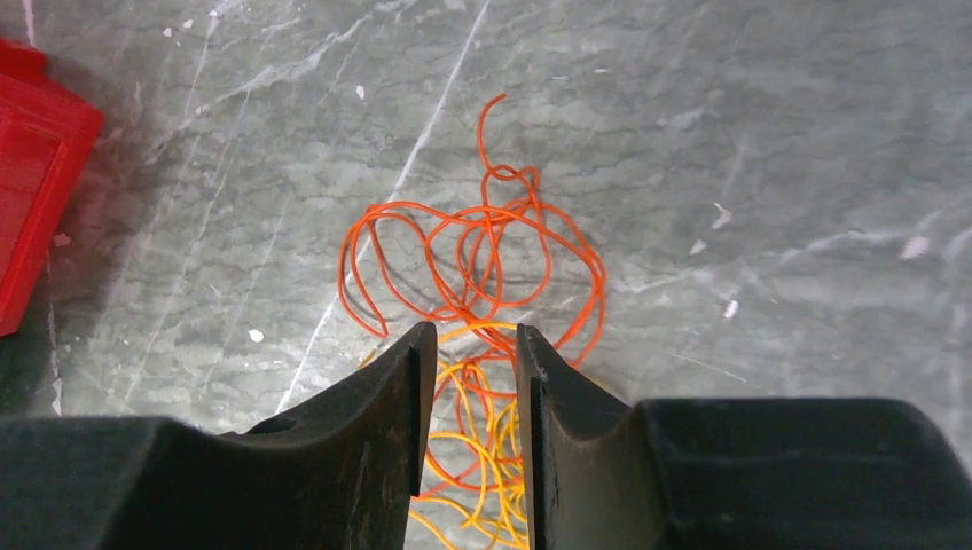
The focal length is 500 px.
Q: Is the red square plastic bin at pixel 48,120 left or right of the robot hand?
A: left
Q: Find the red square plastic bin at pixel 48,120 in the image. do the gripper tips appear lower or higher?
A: lower
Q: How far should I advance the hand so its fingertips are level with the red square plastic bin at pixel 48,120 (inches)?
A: 4
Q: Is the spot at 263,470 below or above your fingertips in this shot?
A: below
